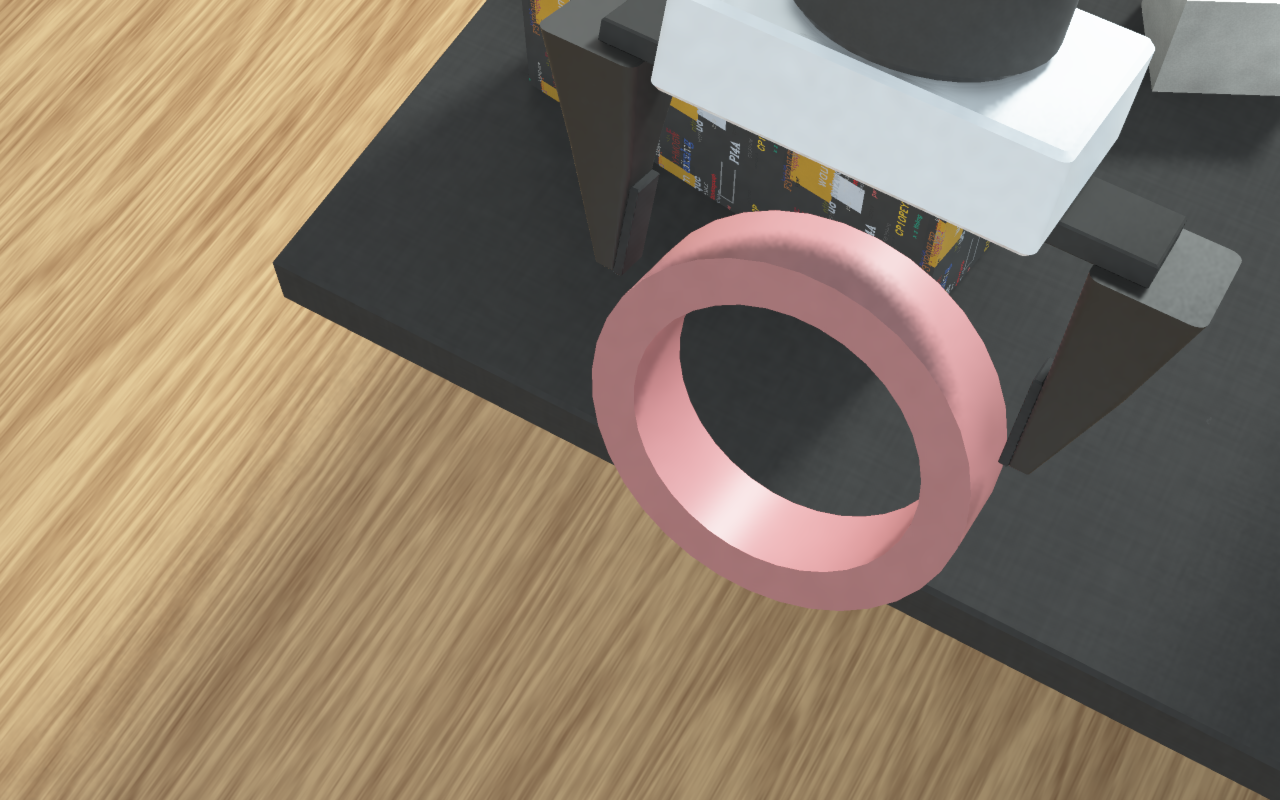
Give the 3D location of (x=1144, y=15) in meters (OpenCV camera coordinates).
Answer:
(0.224, -0.170, 0.768)

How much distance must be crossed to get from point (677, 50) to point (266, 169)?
1.337 meters

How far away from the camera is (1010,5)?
1.037 ft

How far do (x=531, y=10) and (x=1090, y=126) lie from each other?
0.417 metres

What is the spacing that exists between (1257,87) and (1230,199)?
0.194ft

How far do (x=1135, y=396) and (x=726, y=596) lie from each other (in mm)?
761

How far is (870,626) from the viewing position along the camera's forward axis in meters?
1.395

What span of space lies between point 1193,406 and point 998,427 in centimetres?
30.0

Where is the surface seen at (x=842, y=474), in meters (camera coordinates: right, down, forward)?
(0.077, 0.028, 0.658)

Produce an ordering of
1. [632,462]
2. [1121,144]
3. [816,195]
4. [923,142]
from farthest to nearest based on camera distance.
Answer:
[1121,144] → [816,195] → [632,462] → [923,142]

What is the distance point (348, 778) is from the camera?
1335 millimetres

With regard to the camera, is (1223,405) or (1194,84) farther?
(1194,84)

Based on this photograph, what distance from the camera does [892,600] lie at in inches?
16.63

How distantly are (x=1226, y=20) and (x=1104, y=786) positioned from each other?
0.775 metres

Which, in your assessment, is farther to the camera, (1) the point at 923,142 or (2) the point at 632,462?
(2) the point at 632,462

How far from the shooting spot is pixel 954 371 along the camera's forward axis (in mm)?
386

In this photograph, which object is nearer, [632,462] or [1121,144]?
[632,462]

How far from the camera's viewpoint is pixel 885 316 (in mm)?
380

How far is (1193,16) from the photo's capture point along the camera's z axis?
0.708 meters

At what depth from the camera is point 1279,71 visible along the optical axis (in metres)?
0.734

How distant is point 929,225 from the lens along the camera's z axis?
63.4cm

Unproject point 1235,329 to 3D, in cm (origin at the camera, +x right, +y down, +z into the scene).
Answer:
(23.7, -2.8, 68.9)

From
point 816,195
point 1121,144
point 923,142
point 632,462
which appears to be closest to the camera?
point 923,142
